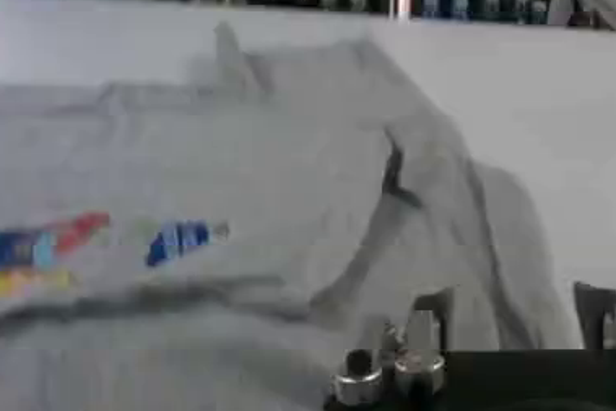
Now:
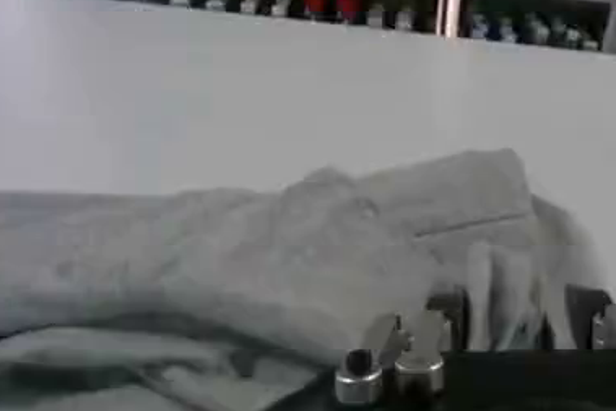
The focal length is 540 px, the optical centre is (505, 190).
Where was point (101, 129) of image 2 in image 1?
[129, 124]
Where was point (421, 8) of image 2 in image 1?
out of view
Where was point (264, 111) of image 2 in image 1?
[259, 101]
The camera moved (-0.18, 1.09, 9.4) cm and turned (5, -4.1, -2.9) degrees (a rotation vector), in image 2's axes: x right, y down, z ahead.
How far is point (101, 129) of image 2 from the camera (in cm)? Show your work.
In image 1: (129, 124)
Lens distortion: small
Corrected for the turn = (129, 124) rotated by (-5, 4.1, 2.9) degrees = (189, 156)
Disparity in x = 189 − 101 = 88 px
Pixels from centre = 189 − 505 = -316 px
Depth = (focal length × move right − pixels from centre × move ahead) / disparity = (540 × (-0.18) − (-316) × 9.4) / 88 = (-97.2 − (-2970.4)) / 88 = 2873.2 / 88 = 32.6 cm
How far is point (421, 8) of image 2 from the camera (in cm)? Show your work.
In image 1: out of view, so can't triangulate
Depth by eye ≈ 140.8 cm
